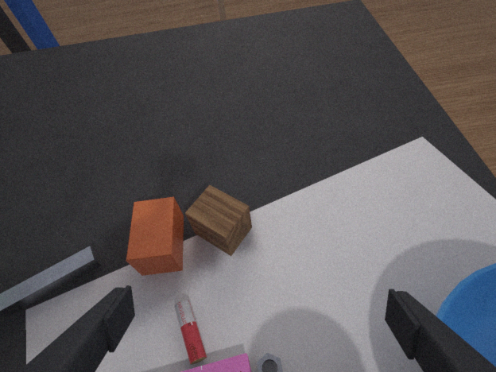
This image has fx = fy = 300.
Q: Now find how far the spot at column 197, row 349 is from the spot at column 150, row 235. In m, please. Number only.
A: 0.106
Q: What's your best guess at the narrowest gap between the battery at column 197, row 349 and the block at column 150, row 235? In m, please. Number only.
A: 0.032
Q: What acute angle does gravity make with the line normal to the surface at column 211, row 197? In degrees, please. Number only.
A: 0
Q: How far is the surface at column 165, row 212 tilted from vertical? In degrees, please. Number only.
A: 90
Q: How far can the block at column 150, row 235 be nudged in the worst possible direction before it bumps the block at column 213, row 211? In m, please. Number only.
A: 0.012
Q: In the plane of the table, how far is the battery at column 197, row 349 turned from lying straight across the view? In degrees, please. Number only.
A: 67
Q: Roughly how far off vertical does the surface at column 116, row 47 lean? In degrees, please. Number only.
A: 90
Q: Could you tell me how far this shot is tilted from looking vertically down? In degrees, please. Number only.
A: 36
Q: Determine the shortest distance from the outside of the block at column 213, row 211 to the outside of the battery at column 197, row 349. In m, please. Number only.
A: 0.057
